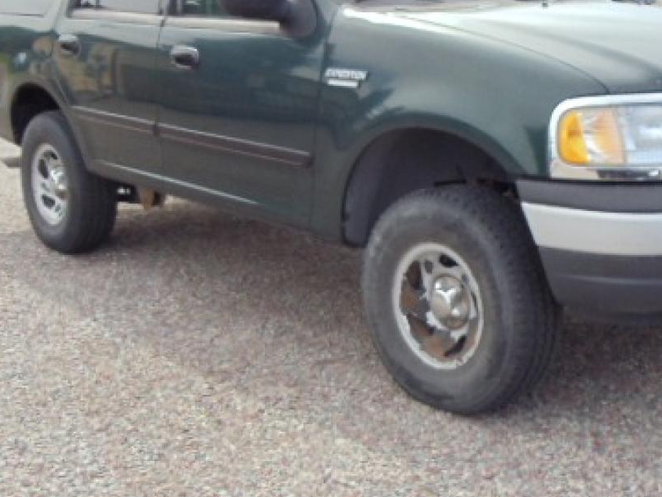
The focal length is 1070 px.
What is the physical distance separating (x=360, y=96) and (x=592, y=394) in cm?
139

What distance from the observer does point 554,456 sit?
3.49m

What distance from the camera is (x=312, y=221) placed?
426 centimetres

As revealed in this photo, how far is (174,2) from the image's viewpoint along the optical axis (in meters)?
4.85

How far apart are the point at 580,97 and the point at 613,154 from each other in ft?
0.67

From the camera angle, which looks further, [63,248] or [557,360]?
[63,248]

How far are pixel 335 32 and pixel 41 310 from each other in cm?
212

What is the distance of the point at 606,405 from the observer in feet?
12.7

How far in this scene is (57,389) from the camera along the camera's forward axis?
13.7ft

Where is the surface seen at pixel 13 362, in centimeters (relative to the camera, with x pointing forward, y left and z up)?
(449, 130, -47)

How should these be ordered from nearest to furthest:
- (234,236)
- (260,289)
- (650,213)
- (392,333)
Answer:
(650,213)
(392,333)
(260,289)
(234,236)

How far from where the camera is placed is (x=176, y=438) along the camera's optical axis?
3.73 meters

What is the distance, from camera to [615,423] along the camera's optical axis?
3.71 meters

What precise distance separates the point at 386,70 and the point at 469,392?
1.17m

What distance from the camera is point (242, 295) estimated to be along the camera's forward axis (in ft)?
17.5

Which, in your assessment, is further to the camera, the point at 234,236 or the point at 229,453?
the point at 234,236

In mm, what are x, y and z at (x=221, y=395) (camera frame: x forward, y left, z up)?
(4093, 413, -553)

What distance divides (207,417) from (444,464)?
0.91 meters

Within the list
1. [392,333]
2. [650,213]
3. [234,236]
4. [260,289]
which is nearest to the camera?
[650,213]

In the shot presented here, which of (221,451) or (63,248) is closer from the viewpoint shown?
(221,451)

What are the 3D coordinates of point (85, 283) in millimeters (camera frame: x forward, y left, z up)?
(5606, 1263, -177)

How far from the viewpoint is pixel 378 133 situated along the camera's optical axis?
383 cm

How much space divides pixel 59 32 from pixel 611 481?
3.70 m
